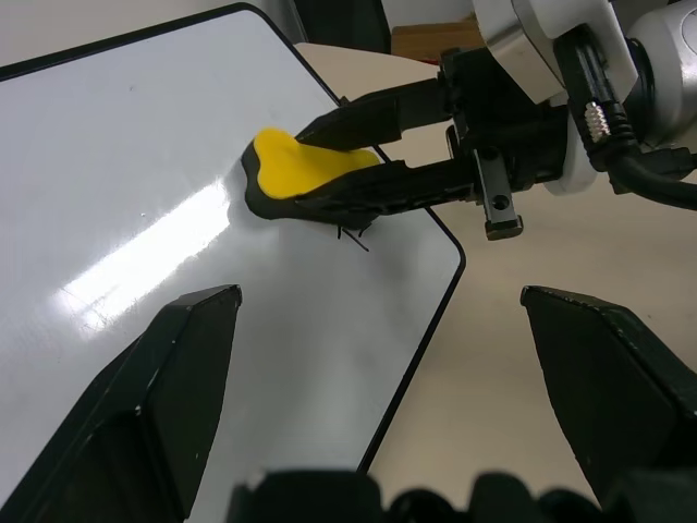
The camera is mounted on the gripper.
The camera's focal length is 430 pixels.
Please report the distance between the lens and pixel (529, 314). Roughly is fine. Answer: 4 inches
Please report the distance between the lens and pixel (407, 102). Roughly is fine. Answer: 8 inches
Please report the distance between the lens and pixel (653, 37). Roughly is fine. Answer: 6 inches
Please report the distance between the lens and pixel (517, 182). Roughly is fine. Answer: 7 inches
Please report the distance between the lens and pixel (650, 190). Roughly is fine. Answer: 4 inches
Please report the distance between the lens and pixel (252, 156). Roughly is fine. Answer: 8 inches
